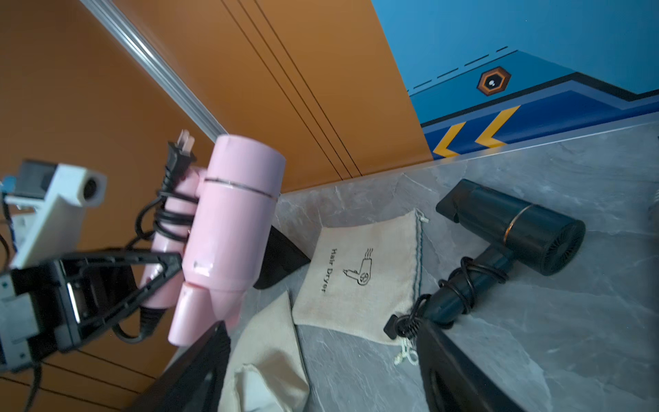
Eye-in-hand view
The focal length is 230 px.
The distance separating the pink hair dryer @ column 232, row 214 from the fingertips is 4.8 inches.
The lateral correction needed for the flat bag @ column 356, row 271 is to the right.
To reach the black hair dryer @ column 517, row 231, the hand has to go right.
The forward offset of the flat bag from the gripper's fingertips along the approach axis is 10.8 inches.
The black hair dryer @ column 517, row 231 lies ahead of the gripper tips, along the gripper axis, by 6.4 inches.
